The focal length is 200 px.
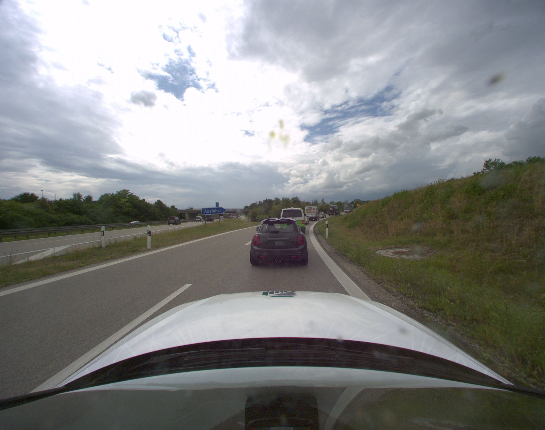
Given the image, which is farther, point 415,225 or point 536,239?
point 415,225

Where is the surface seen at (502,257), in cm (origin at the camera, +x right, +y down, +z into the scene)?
(596, 115, 538)

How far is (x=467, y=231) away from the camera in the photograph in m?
7.21

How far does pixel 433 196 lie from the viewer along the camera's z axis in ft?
38.8

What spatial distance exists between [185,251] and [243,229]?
11.6 meters

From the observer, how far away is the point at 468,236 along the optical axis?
713 cm

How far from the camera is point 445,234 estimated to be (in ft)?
26.3

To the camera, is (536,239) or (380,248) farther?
(380,248)

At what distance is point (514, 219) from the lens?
6.48m

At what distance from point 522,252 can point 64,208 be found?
7130 centimetres

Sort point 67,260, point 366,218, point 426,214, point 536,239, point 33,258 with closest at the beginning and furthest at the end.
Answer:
point 536,239 < point 67,260 < point 33,258 < point 426,214 < point 366,218

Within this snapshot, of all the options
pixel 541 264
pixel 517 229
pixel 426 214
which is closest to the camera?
pixel 541 264

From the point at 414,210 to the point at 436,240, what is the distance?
5221 millimetres

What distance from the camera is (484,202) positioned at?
8289mm

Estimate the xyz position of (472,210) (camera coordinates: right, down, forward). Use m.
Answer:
(7.85, -0.13, 8.15)

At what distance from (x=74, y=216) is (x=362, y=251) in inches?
2500

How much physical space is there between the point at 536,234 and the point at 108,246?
16090 mm

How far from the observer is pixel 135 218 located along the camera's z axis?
71.5m

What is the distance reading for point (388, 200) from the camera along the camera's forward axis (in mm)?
18753

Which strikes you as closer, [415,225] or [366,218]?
[415,225]

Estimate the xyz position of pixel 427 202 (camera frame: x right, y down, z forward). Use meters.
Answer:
(8.72, -0.64, 11.72)

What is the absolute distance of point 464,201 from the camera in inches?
361

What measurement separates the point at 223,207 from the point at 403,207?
21.8 metres
